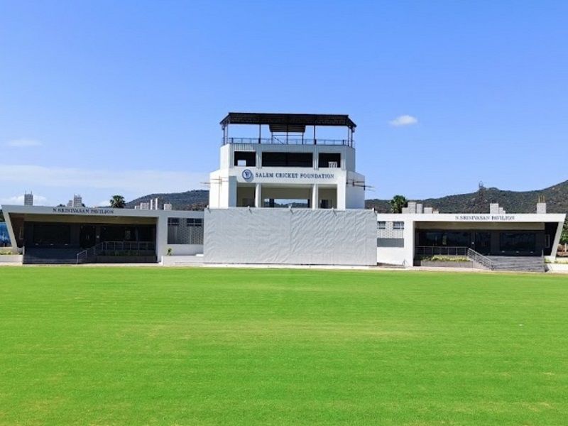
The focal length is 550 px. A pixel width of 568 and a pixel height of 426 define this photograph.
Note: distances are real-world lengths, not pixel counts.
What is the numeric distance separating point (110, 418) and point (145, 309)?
9561mm

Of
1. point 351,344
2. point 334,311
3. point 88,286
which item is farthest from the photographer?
point 88,286

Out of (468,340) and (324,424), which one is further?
(468,340)

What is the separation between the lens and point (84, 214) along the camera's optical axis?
49375 millimetres

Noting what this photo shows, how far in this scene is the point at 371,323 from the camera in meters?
13.9

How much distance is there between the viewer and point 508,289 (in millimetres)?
25625

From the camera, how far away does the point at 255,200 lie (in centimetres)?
5288

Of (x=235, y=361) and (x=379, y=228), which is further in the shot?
(x=379, y=228)

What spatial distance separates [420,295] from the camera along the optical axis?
70.7 feet

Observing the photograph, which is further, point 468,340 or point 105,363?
point 468,340

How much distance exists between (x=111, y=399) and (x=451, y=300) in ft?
49.6

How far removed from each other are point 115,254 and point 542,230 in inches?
1583

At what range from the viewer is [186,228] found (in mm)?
52188

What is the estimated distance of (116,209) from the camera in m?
49.3

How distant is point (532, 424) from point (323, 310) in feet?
32.7

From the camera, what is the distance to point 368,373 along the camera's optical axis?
8773 mm

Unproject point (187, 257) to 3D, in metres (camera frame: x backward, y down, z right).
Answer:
(-48.25, 3.93, -8.58)

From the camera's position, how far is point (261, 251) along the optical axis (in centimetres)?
4794

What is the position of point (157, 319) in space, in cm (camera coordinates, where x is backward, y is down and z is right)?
(-1405, 274, -327)

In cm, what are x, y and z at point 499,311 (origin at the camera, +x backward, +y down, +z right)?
(-1680, 303, 664)

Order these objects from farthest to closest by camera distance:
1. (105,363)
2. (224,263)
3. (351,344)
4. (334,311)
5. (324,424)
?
1. (224,263)
2. (334,311)
3. (351,344)
4. (105,363)
5. (324,424)

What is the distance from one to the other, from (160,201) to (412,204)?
2569 centimetres

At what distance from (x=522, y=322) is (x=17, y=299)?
50.5ft
